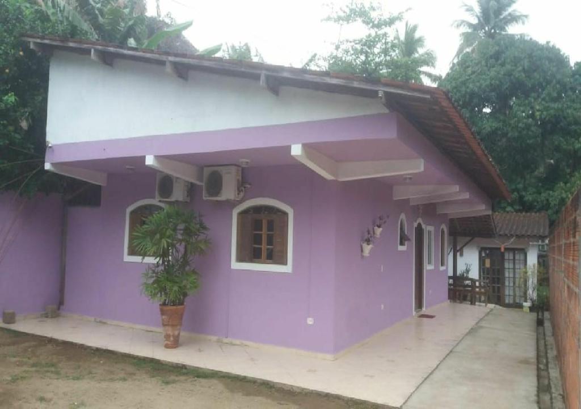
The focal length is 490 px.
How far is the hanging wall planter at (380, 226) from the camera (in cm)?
858.6
